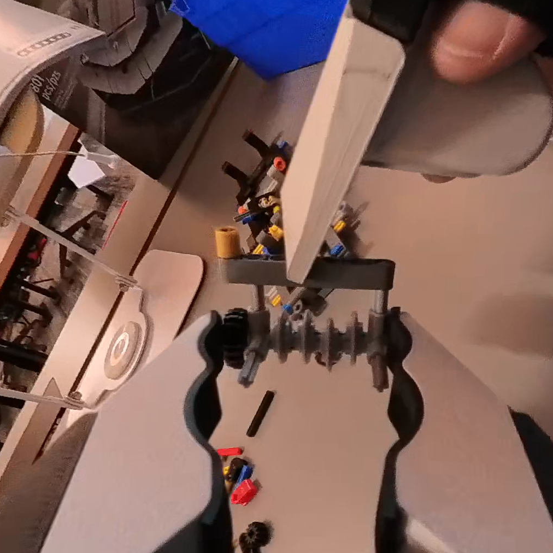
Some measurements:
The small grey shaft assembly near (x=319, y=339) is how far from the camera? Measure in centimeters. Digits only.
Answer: 14.1
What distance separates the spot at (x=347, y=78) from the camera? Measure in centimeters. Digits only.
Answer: 10.5
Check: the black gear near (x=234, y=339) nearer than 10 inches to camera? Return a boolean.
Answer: True
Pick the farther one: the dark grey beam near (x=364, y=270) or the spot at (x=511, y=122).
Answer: dark grey beam near (x=364, y=270)
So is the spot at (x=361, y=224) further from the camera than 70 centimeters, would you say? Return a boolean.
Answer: False
